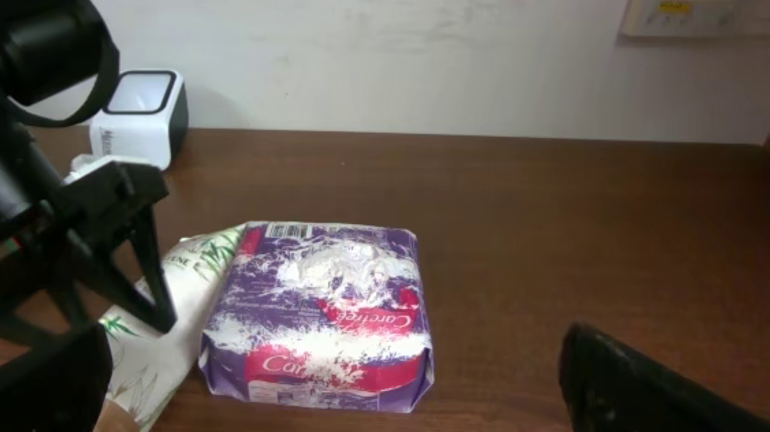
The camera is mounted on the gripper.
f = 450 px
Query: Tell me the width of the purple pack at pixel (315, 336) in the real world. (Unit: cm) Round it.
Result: Roughly 12 centimetres
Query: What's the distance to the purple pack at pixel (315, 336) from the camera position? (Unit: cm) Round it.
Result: Roughly 24 centimetres
